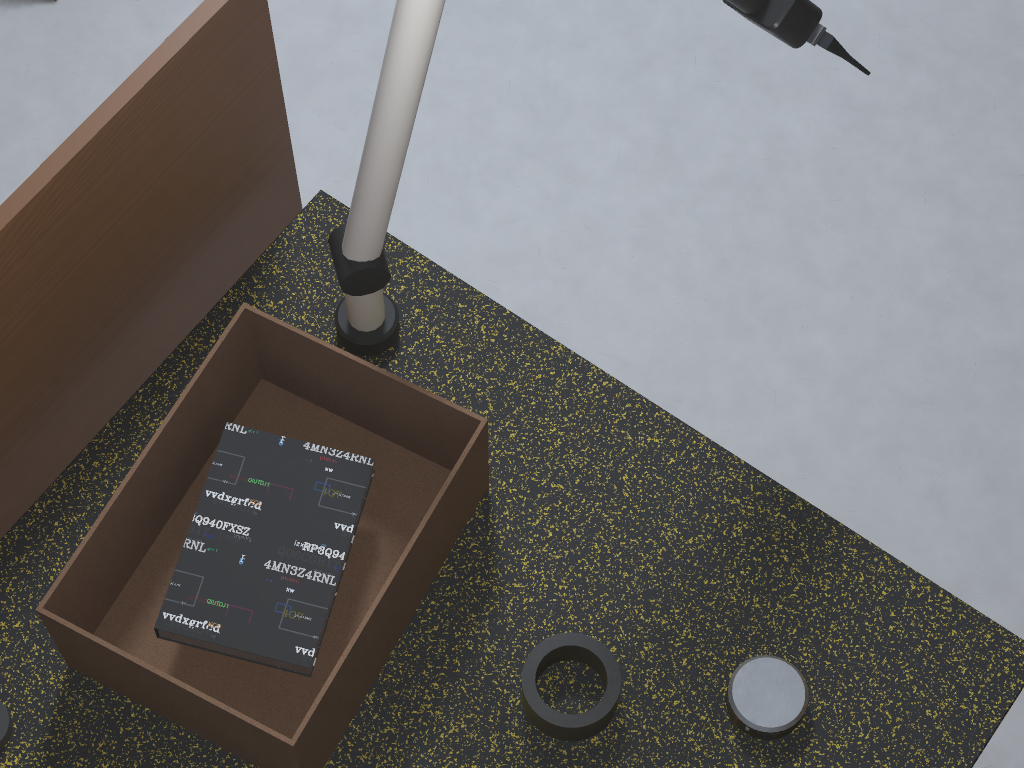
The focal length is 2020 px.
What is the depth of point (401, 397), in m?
2.18
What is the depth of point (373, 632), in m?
2.07
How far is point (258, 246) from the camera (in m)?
2.52
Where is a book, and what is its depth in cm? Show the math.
Pixel: (266, 549)
Edges: (231, 656), (298, 440)
Size in the image = √((298 - 231)² + (656 - 440)²) = 226 px
True size ≈ 24.7 cm
Distance = focal length · true size / size in the image = 2020 · 24.7 / 226 = 220.8 cm
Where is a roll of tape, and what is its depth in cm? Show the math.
Pixel: (573, 652)
Edges: (571, 633), (571, 740)
Size in the image = 740 - 633 = 107 px
True size ≈ 11.2 cm
Distance = focal length · true size / size in the image = 2020 · 11.2 / 107 = 211.4 cm
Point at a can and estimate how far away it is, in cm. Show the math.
Pixel: (766, 697)
Edges: (753, 737), (779, 658)
Size in the image = √((779 - 753)² + (737 - 658)²) = 83 px
True size ≈ 8.8 cm
Distance = focal length · true size / size in the image = 2020 · 8.8 / 83 = 214.2 cm
